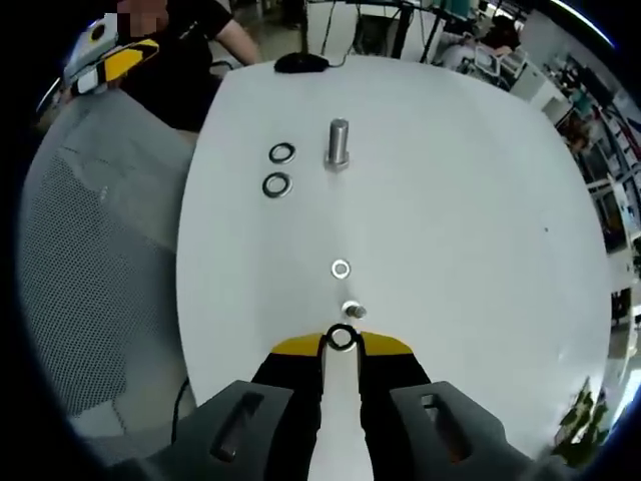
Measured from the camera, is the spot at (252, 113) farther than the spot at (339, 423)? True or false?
True.
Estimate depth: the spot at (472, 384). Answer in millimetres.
177
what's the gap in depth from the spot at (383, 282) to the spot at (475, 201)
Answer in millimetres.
36
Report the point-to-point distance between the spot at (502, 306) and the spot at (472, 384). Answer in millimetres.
112
